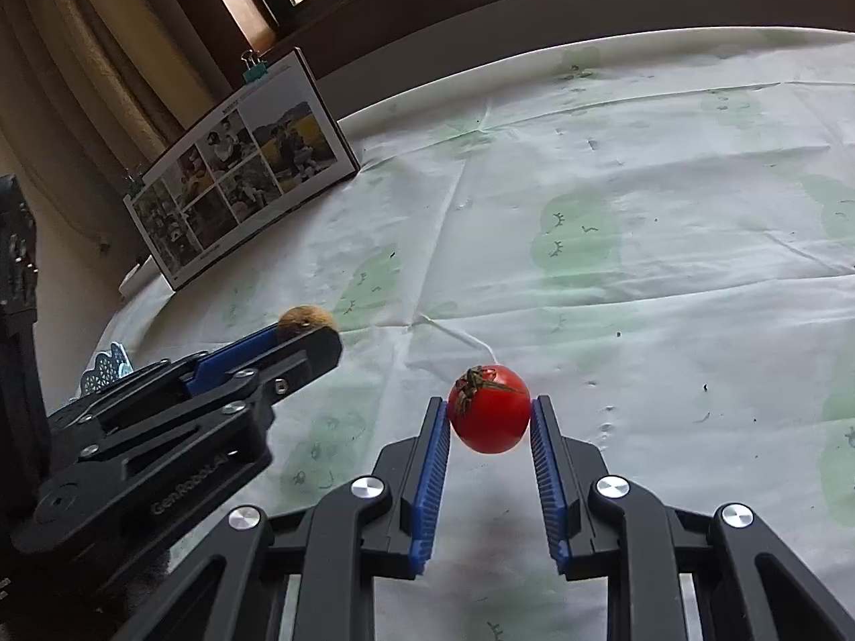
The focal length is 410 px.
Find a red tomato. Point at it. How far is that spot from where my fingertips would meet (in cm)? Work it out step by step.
Where the fingertips would meet: at (493, 417), depth ≈ 12.9 cm
Red tomato: at (491, 399), depth ≈ 11.4 cm
Ahead = object depth − fingertip depth = 11.4 − 12.9 = -1.5 cm
Right of the fingertips ≈ -0.1 cm
Down from the fingertips ≈ -1.0 cm
Distance = √(ahead² + right² + down²) = √((-1.5)² + (-0.1)² + (-1.0)²) = 1.8 cm
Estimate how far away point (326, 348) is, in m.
0.16
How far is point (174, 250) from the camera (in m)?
0.39
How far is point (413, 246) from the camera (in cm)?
25.0
